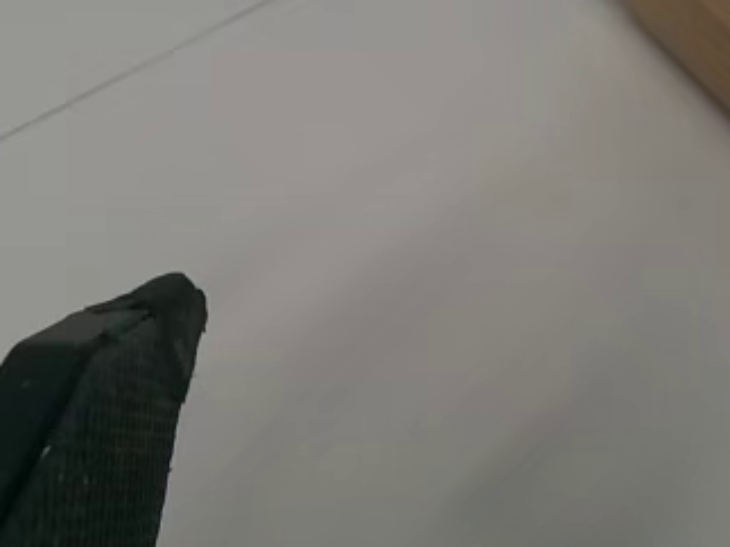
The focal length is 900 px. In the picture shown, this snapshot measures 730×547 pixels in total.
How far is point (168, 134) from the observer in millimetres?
224

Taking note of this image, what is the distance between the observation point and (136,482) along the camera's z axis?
84 millimetres

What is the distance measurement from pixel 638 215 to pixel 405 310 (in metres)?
0.064

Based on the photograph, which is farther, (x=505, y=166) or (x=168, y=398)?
(x=505, y=166)

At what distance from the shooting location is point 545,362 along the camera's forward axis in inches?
7.48

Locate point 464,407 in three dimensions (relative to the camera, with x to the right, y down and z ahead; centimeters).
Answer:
(2.1, 2.8, 18.5)

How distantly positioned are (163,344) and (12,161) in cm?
14.6

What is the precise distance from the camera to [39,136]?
22.4cm

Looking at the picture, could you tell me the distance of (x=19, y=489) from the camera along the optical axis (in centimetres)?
6.4

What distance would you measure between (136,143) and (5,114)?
3.5cm

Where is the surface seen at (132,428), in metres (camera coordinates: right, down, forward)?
(-0.021, 0.014, 0.083)

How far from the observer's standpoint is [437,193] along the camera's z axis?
0.215 metres

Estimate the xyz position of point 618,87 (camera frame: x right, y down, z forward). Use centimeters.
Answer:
(6.8, -5.0, 23.3)

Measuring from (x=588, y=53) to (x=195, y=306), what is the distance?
0.166 metres

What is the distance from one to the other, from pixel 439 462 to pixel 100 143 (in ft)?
0.376

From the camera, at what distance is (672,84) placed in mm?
233

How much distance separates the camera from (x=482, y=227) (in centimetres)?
21.0

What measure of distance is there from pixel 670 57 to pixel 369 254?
0.104 metres

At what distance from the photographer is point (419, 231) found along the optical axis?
8.21 inches
